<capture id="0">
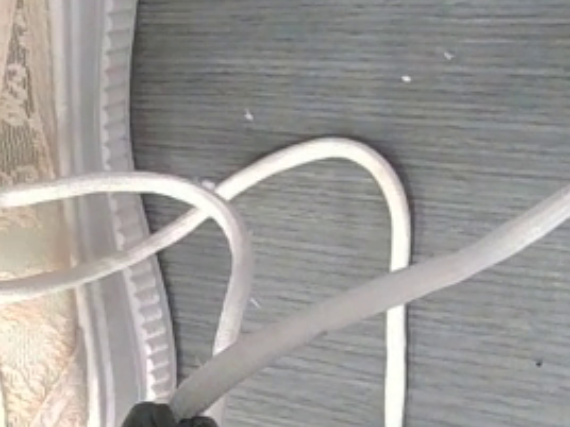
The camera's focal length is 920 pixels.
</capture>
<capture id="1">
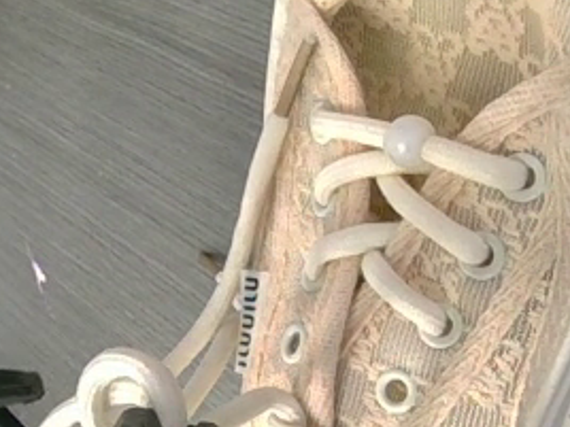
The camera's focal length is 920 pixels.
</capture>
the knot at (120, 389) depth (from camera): 15cm
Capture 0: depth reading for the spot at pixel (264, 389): 28cm
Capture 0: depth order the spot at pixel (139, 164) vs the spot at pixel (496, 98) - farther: The spot at pixel (139, 164)
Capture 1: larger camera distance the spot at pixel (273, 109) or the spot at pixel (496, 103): The spot at pixel (273, 109)
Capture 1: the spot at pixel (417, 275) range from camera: 18cm
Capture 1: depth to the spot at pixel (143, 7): 31cm
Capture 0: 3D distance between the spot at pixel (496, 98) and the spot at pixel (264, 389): 11cm
